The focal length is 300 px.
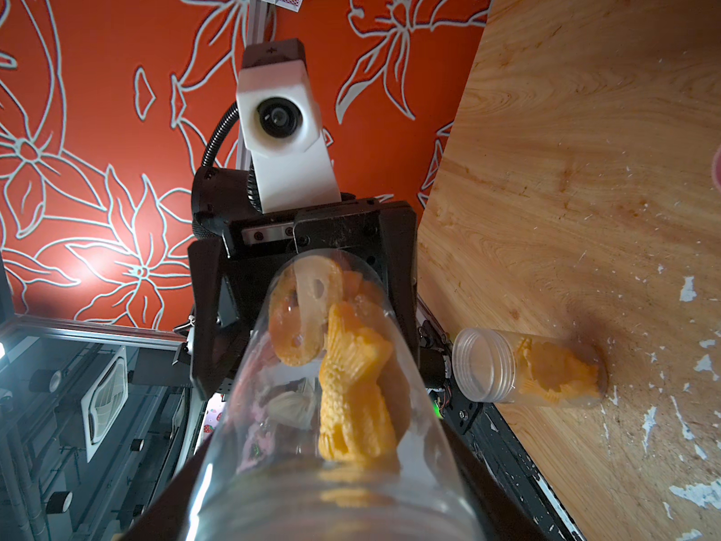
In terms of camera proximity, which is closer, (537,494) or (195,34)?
(537,494)

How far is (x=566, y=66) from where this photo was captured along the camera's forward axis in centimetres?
40.6

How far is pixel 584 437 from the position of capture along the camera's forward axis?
1.077ft

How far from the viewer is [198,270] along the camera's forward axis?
0.488 feet

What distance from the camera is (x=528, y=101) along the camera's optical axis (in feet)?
1.501

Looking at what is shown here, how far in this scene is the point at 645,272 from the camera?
11.72 inches

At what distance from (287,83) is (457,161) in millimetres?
526

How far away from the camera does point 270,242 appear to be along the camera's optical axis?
0.601 feet

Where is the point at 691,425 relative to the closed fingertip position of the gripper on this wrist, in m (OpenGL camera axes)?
(0.258, -0.061, -0.162)

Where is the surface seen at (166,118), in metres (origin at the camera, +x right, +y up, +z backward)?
(-0.389, 0.284, -0.564)

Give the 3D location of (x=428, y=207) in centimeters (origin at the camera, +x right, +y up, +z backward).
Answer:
(15.0, 13.4, -70.1)

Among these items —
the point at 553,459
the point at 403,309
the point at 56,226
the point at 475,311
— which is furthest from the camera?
the point at 56,226

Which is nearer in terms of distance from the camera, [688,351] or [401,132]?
[688,351]

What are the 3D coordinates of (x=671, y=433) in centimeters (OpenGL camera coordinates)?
(24.5, -12.0, -26.8)

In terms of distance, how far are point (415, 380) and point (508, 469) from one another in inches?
16.41

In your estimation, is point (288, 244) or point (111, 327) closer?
point (288, 244)

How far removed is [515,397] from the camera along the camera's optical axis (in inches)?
11.75

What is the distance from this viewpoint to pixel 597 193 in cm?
34.8

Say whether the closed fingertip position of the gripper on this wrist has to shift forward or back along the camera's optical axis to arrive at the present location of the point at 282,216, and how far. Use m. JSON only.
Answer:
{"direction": "forward", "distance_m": 0.095}

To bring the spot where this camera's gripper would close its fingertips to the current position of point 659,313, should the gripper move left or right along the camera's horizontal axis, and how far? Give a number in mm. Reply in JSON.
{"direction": "right", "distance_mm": 262}

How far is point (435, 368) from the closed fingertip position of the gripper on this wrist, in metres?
0.472

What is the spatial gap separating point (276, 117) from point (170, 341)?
79.3 centimetres

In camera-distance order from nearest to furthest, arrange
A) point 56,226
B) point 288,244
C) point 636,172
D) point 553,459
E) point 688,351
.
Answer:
point 288,244
point 688,351
point 636,172
point 553,459
point 56,226

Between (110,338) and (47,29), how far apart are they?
615mm

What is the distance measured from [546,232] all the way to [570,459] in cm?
23.6

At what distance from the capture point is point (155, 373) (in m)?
0.850

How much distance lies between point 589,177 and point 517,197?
0.100m
